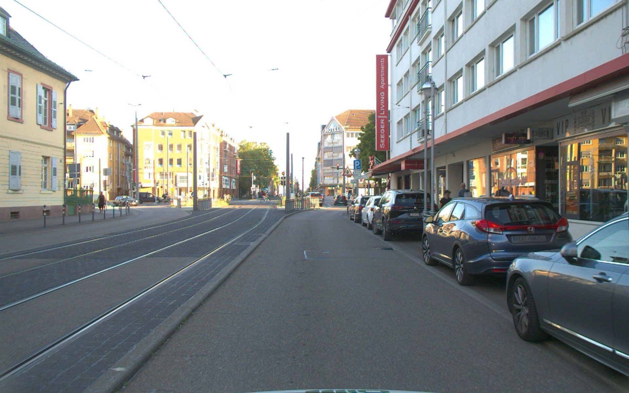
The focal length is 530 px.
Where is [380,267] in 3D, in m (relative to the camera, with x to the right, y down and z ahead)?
(1.32, 1.53, 11.47)

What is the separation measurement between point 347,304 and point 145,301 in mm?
2787

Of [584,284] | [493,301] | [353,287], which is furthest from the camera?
[353,287]

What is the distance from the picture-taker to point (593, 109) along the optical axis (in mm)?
12463

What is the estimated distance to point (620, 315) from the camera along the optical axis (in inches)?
163

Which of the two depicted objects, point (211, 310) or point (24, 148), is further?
point (24, 148)

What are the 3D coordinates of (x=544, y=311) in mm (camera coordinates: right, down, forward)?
(2288, 1146, 5381)

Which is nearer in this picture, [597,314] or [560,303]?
[597,314]

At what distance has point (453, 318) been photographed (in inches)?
265

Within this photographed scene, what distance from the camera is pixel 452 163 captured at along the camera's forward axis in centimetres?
2579

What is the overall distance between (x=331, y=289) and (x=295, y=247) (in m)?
6.62

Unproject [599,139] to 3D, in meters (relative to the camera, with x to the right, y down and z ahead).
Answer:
(7.59, -1.39, 14.38)

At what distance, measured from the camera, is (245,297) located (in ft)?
26.1

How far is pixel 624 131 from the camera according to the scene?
37.7ft

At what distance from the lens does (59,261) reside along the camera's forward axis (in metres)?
11.9

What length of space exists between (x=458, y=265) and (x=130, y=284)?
562 cm

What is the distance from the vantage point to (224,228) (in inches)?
911

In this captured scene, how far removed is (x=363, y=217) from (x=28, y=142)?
19871mm

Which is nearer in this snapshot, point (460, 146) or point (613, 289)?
point (613, 289)

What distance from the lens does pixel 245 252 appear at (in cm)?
1330

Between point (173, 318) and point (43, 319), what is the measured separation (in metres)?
1.48

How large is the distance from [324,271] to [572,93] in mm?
6106

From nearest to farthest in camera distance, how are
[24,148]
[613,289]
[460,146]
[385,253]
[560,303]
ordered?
[613,289], [560,303], [385,253], [460,146], [24,148]
